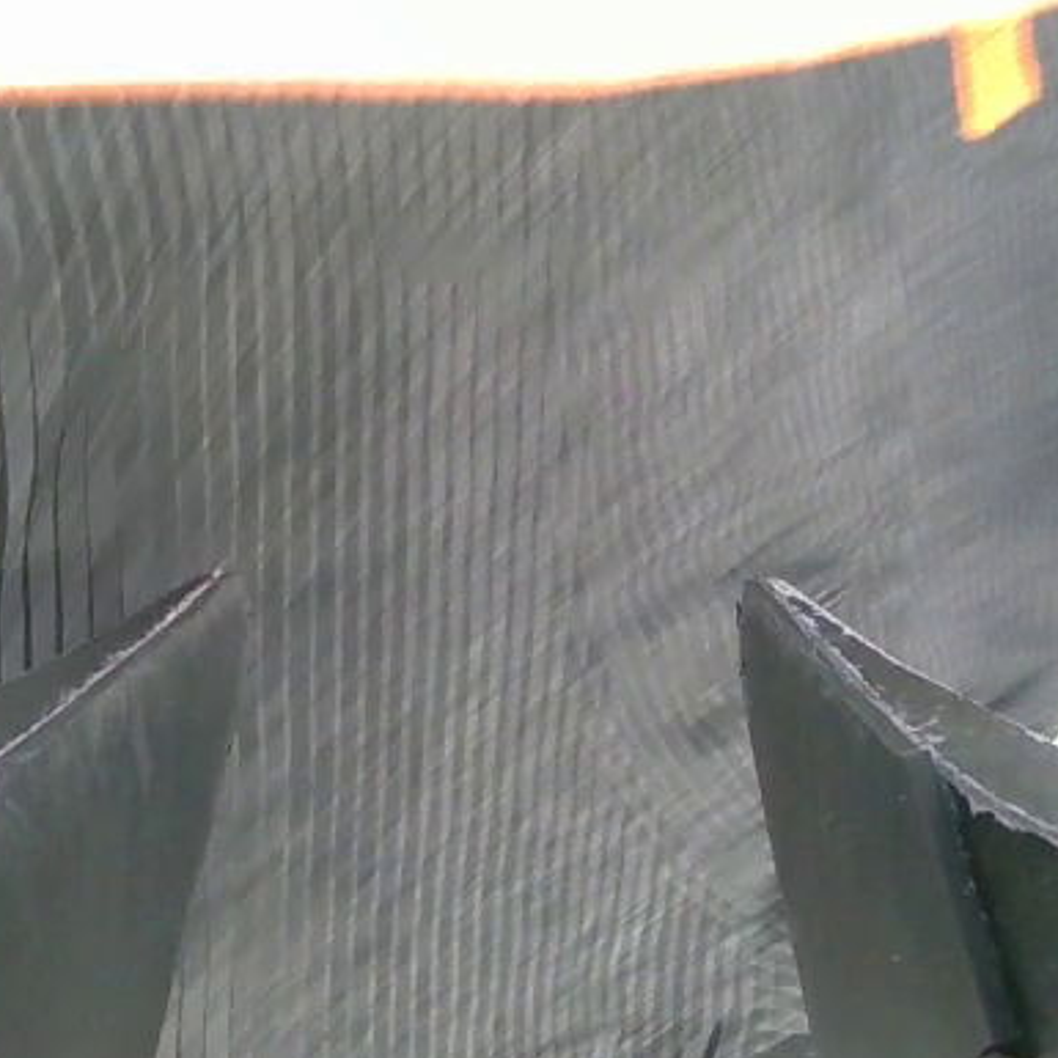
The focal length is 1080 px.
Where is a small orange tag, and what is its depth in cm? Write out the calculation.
Position in the image: (993, 50)
Endpoints: (993, 23), (1003, 124)
Size in pixels = sqrt((1003 - 993)^2 + (124 - 23)^2) = 101 px
Actual size ≈ 2.8 cm
Distance from the camera = focal length * actual size / size in pixels = 1080 * 2.8 / 101 = 29.9 cm
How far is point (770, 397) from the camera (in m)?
0.27
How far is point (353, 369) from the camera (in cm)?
20.9
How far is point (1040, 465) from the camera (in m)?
0.34
